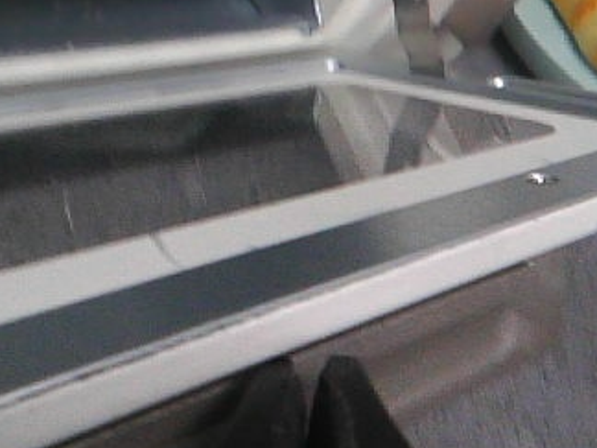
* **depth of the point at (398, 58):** 33 centimeters.
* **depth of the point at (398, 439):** 9 centimeters.
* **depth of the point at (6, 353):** 10 centimeters.
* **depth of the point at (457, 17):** 31 centimeters.
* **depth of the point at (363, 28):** 32 centimeters.
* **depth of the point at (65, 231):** 28 centimeters.
